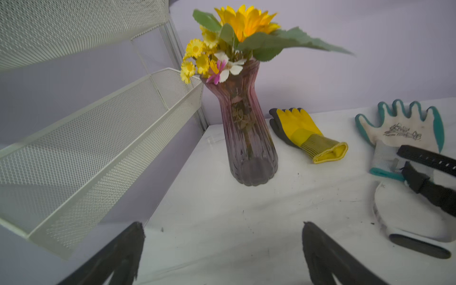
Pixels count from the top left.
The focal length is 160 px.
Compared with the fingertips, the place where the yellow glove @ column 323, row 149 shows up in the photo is higher.
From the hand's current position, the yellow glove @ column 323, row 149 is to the right.
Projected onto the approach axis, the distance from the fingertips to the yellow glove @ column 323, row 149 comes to 202 mm.
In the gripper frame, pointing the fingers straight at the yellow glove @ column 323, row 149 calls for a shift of 190 mm right and 65 mm down.
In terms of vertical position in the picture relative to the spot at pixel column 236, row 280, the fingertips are further up.
